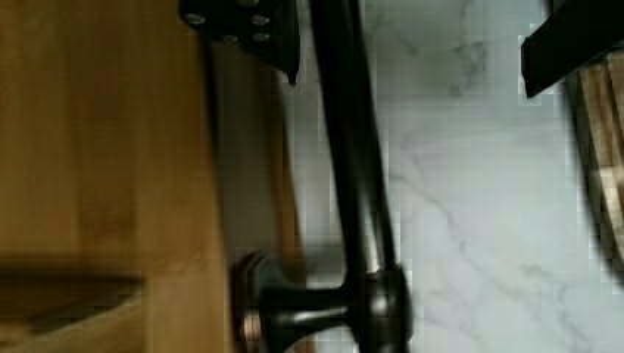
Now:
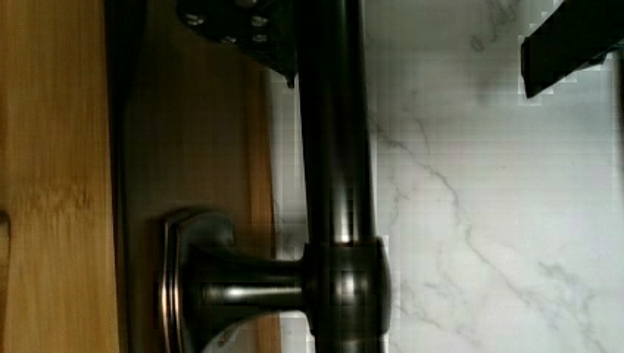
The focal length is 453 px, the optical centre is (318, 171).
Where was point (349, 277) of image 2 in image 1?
[381, 299]
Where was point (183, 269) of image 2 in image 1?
[258, 306]
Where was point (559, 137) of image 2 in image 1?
[527, 162]
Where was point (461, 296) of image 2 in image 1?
[461, 298]
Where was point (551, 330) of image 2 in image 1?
[535, 318]
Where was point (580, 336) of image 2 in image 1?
[559, 321]
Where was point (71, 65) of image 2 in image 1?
[180, 171]
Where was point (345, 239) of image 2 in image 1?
[375, 269]
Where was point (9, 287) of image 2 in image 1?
[147, 334]
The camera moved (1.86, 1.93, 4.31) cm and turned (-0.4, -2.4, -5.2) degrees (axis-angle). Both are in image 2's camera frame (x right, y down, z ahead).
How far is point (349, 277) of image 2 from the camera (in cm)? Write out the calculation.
Same point in image 1: (381, 299)
Lens distortion: small
Without the rotation = (381, 299) rotated by (0.4, 2.4, 5.2) degrees = (388, 302)
Parallax in x = 388 - 349 = 39 px
Pixels from centre = 388 - 318 = 70 px
Depth = (focal length * move right - pixels from centre * move ahead) / parallax = (453 * 1.86 - 70 * 4.31) / 39 = (842.58 - 301.7) / 39 = 540.88 / 39 = 13.9 cm
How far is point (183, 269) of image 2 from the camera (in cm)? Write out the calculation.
Same point in image 1: (258, 306)
Lens distortion: small
Without the rotation = (258, 306) rotated by (0.4, 2.4, 5.2) degrees = (266, 297)
Parallax in x = 266 - 183 = 83 px
Pixels from centre = 266 - 318 = -52 px
Depth = (focal length * move right - pixels from centre * move ahead) / parallax = (453 * 1.86 - (-52) * 4.31) / 83 = (842.58 - (-224.12)) / 83 = 1066.7 / 83 = 12.9 cm
